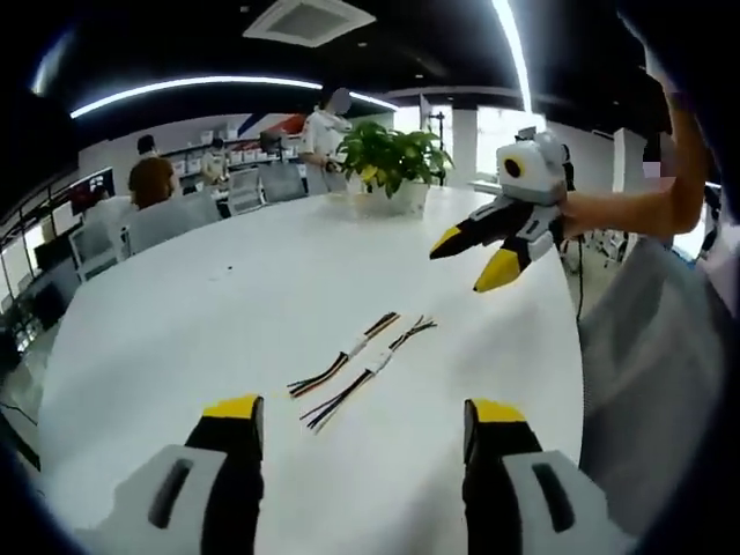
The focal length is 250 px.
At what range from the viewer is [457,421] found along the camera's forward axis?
16.8cm

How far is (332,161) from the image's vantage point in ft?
4.214

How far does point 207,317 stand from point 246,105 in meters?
6.187

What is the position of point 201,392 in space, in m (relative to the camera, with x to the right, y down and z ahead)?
(-0.165, 0.104, 0.184)

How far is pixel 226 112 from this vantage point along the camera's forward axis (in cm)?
379.4

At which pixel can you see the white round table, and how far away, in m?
[172, 324], 0.274 m

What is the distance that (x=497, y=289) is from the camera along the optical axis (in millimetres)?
355

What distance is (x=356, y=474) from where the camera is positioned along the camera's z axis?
13.3cm

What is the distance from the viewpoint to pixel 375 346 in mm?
254

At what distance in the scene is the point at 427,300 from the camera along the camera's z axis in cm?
33.2

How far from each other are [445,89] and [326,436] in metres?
6.162

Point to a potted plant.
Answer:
(394, 162)

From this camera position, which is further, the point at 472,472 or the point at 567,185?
the point at 567,185

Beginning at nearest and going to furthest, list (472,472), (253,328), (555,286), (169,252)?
(472,472), (253,328), (555,286), (169,252)

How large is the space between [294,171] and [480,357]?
9.911 ft

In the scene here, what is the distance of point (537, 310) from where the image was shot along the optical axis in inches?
11.72

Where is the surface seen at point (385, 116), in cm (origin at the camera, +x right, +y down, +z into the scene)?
(45.5, -458.0, 539.1)

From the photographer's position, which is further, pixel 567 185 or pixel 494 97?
pixel 494 97

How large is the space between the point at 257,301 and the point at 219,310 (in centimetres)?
6.2
